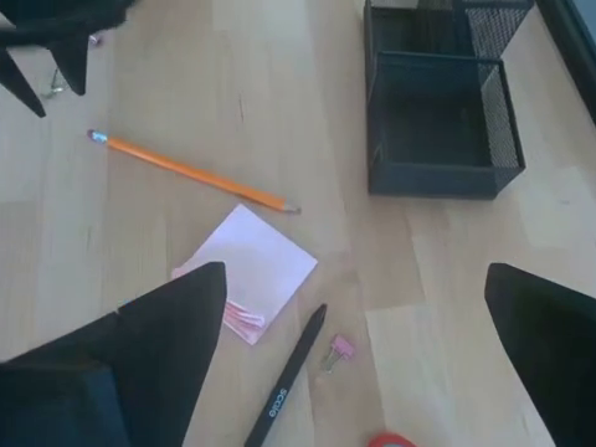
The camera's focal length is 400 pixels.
Q1. please estimate depth for the spot at (168, 52)
(Unit: m) Answer in JSON.
A1. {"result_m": 0.382}

Q2. Work out whether the spot at (250, 116) or the spot at (140, 320) is the more distant one. Answer in JSON.
A2. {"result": "spot at (250, 116)"}

Q3. Does the spot at (483, 368) or the spot at (541, 57) sit farther from the camera? Answer in JSON.
A3. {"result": "spot at (541, 57)"}

Q4. Determine whether the spot at (303, 163) is positioned at a distance of less than 0.52 m from the camera. Answer in JSON.
A4. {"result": true}

Q5. what depth is the spot at (319, 160) at
(Unit: m) Answer in JSON.
A5. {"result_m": 0.339}

